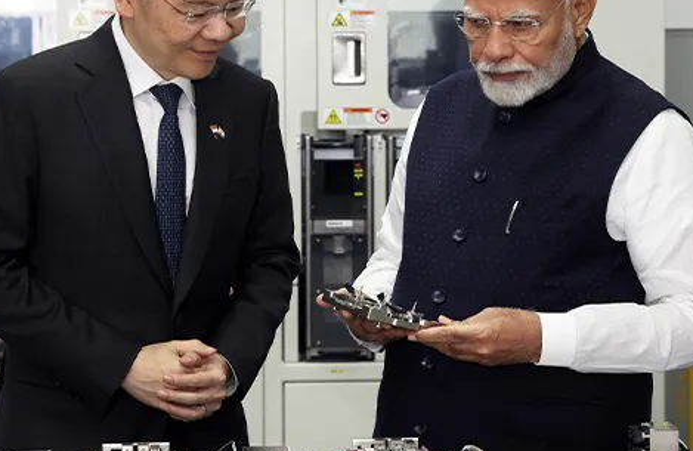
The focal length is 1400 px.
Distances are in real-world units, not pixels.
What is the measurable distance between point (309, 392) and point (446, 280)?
2009mm

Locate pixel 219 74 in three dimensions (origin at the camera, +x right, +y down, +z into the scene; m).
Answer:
(-0.21, -0.25, 2.34)

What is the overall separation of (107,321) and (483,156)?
66cm

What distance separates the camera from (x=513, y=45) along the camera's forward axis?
2206 millimetres

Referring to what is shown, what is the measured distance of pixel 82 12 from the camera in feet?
13.6

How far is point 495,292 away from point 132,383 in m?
0.59

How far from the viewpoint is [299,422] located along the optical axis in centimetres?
421

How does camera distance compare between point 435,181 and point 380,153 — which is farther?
point 380,153

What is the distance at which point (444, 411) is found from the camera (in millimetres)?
2249

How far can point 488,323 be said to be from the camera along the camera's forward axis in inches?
80.6

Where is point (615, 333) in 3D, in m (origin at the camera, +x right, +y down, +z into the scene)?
(0.40, 0.16, 2.07)

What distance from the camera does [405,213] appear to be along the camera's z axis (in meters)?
2.40

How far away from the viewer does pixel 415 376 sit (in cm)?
229

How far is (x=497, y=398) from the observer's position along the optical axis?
2.20 metres

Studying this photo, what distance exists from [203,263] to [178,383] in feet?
0.71

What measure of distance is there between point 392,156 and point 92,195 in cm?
216

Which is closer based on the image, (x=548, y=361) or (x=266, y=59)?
(x=548, y=361)

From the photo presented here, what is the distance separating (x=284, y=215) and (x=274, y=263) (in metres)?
0.09

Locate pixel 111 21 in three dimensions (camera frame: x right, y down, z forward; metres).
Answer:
(-0.39, -0.34, 2.31)

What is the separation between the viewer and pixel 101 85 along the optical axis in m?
2.21
